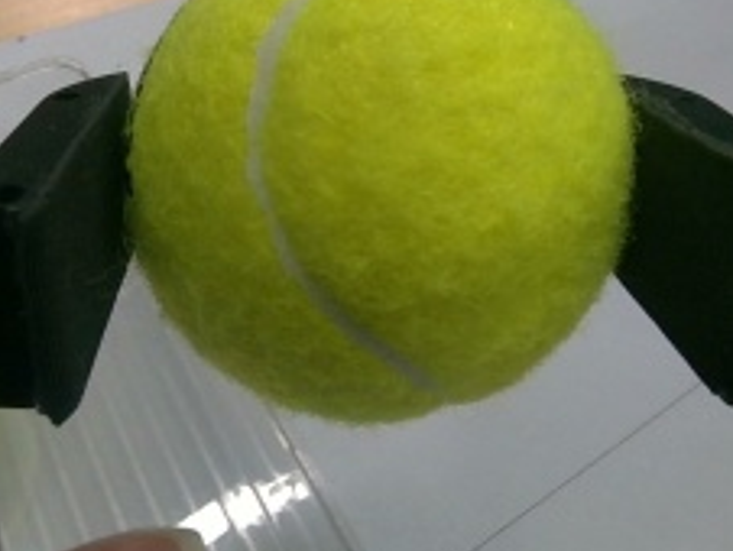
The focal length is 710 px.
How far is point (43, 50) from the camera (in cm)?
34.5
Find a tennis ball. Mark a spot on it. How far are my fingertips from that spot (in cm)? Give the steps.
Where the fingertips would meet: pixel (352, 154), depth ≈ 10.8 cm
Tennis ball: pixel (381, 121), depth ≈ 7.9 cm
Forward = object depth - fingertip depth = 7.9 - 10.8 = -2.9 cm
Right of the fingertips ≈ 0.2 cm
Down from the fingertips ≈ -0.3 cm
Total distance = √(forward² + right² + down²) = √((-2.9)² + 0.2² + (-0.3)²) = 2.9 cm
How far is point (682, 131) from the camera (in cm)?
9.1
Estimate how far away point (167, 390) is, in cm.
23.8
